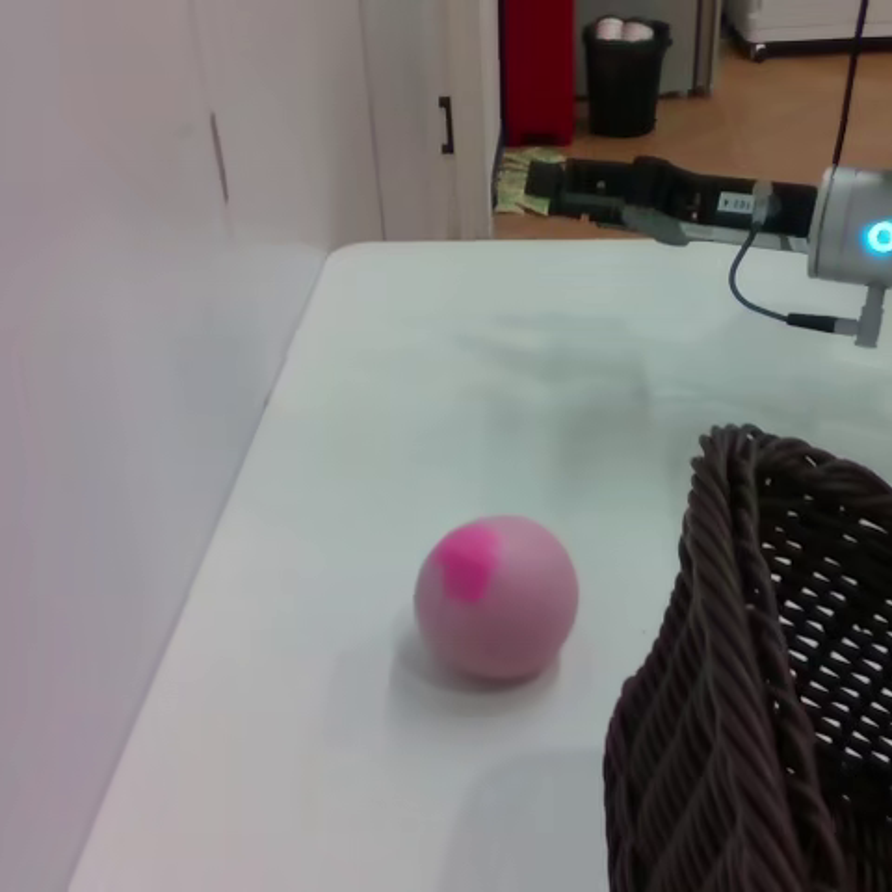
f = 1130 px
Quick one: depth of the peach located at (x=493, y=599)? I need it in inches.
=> Approximately 16.3 inches.
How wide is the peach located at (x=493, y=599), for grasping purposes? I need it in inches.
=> Maybe 2.5 inches.
